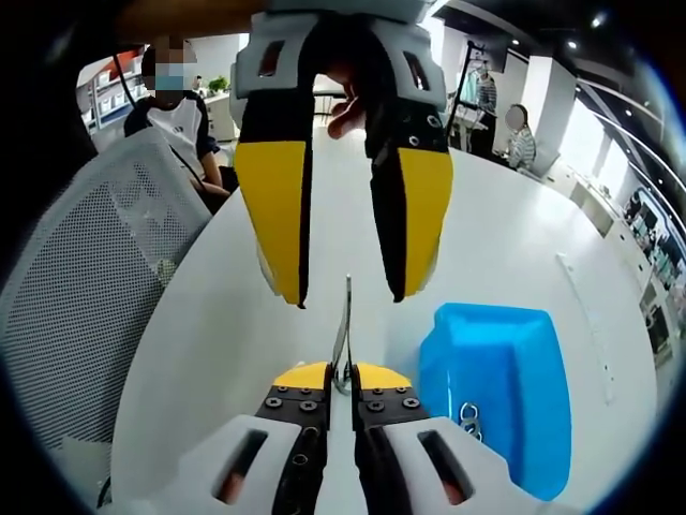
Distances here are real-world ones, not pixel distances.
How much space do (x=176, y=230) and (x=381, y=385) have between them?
10.82 inches

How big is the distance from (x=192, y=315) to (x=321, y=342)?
0.119 m

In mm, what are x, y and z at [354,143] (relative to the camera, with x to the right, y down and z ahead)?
(23, -285, 489)

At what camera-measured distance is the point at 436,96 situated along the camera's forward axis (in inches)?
2.51

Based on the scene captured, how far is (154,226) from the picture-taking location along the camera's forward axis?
7.52 inches

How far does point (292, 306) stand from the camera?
0.615ft

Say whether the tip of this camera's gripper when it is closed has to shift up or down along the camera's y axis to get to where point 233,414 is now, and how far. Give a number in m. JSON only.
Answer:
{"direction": "down", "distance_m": 0.045}

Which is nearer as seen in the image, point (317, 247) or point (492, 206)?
point (317, 247)

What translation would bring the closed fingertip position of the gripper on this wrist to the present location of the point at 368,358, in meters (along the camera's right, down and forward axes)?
(0.014, 0.012, 0.036)

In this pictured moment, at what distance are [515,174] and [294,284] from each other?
2.703 feet

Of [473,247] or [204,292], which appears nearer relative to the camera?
[204,292]

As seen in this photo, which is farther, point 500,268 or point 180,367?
point 500,268

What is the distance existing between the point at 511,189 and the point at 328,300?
22.08 inches

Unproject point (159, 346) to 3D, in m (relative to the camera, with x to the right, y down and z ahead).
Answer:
(-0.164, 0.074, 0.139)

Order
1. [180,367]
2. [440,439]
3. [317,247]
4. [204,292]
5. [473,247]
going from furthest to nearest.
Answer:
[473,247]
[317,247]
[204,292]
[180,367]
[440,439]

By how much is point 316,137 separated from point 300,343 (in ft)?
1.658

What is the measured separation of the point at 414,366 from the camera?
0.520 ft

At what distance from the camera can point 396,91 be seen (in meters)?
0.062

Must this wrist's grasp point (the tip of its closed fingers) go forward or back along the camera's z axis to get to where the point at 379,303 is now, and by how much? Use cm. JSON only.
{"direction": "forward", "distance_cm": 7.2}

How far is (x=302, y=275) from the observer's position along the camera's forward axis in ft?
0.204

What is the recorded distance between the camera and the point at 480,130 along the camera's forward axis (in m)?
1.620

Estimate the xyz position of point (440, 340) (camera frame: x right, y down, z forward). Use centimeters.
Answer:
(6.1, 5.0, 13.0)

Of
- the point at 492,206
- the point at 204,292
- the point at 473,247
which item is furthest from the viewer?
the point at 492,206

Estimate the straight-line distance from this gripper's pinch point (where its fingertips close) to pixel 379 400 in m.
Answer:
0.053

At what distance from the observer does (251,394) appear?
0.132 metres

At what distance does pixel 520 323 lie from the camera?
14.3 cm

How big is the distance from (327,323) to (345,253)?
8.2cm
